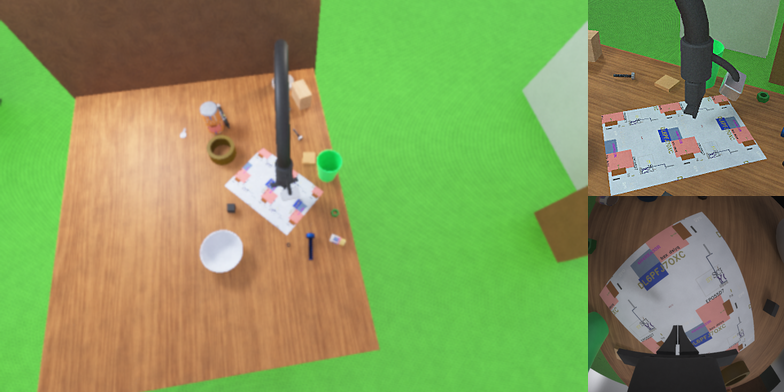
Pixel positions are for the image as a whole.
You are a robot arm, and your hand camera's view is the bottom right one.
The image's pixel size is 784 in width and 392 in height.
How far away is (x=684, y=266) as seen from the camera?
0.369ft

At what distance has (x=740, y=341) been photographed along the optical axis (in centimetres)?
16.2

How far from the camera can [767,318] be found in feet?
0.519

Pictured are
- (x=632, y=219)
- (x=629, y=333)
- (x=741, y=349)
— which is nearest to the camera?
(x=632, y=219)

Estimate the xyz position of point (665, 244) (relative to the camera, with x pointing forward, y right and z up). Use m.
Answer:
(0.103, -0.024, 0.064)

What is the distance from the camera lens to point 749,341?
6.63 inches

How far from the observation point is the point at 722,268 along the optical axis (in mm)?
118

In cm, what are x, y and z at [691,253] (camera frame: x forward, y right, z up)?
(11.0, 0.8, 5.2)

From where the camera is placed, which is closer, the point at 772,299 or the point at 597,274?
the point at 597,274

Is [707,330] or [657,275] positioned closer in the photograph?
[657,275]

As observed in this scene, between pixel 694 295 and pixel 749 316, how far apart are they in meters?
0.123

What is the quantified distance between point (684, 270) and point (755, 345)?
0.913 ft

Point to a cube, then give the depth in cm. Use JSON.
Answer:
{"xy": [770, 307], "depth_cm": 12.7}

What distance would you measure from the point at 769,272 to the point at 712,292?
14.4 cm

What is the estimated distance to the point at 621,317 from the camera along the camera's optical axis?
11.8 cm

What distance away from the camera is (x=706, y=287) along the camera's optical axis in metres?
0.122

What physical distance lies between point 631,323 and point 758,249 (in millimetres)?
257

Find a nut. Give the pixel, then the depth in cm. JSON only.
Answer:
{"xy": [592, 247], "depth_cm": 7.5}

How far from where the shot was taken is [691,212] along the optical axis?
3.70 inches
